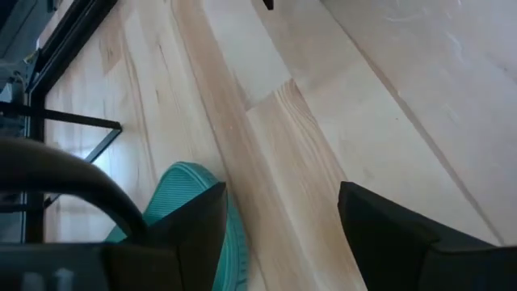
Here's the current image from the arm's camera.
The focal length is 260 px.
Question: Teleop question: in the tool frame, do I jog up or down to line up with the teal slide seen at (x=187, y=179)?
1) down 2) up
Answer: 1

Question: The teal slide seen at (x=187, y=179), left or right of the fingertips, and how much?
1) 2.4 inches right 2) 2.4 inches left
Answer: 2

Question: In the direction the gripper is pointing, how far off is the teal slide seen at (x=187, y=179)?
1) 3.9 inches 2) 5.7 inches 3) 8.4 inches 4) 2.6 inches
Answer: 4

